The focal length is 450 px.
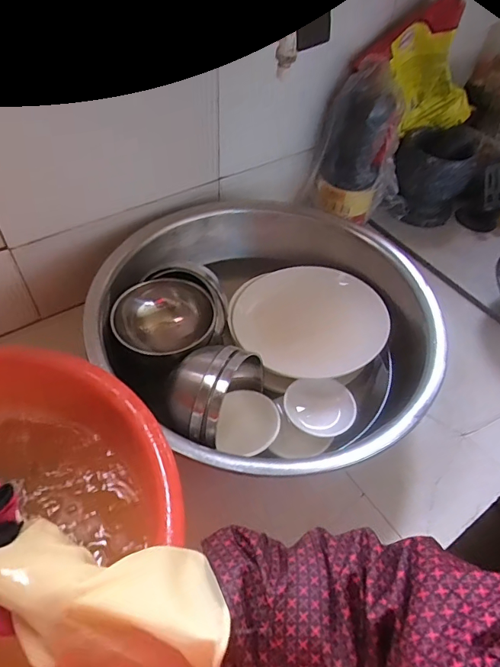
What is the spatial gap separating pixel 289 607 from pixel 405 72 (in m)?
0.828

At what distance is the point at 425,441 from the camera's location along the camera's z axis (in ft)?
2.030

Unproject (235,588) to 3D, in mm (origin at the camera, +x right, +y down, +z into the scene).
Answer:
(-9, 167, 296)

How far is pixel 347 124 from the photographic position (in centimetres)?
71.5

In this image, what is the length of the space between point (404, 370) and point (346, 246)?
0.692 ft

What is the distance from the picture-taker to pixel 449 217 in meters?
0.882

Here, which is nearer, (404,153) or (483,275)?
(483,275)

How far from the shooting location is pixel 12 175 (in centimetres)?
70.0

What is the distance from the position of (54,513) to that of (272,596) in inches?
11.29

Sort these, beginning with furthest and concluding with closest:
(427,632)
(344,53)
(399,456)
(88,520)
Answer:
1. (344,53)
2. (399,456)
3. (88,520)
4. (427,632)

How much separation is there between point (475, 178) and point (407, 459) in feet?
1.851

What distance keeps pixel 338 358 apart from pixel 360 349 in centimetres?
3.2

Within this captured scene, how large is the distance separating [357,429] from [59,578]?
37.5 centimetres

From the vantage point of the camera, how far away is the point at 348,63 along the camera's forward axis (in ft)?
2.349

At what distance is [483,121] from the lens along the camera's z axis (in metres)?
0.885

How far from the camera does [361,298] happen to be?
0.643 m

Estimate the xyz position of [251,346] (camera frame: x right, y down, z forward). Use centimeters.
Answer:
(0.3, 1.9, 63.4)

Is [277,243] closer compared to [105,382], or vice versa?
[105,382]

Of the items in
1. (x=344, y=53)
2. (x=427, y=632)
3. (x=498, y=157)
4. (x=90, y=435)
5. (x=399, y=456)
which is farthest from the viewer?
(x=498, y=157)

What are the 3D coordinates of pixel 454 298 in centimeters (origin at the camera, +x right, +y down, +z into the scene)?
(34.4, -6.0, 76.0)

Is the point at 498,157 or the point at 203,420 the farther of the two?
the point at 498,157

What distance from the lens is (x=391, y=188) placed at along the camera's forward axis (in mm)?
840

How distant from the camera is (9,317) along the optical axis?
0.676 metres
